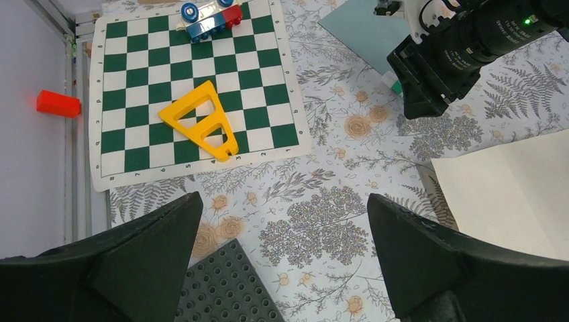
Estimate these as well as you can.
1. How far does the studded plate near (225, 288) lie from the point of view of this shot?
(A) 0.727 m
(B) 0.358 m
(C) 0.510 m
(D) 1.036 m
(B)
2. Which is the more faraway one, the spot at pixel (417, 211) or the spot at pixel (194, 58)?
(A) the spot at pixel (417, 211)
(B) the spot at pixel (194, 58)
(B)
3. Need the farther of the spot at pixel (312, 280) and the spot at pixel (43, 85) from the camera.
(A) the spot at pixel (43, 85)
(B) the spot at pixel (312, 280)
(A)
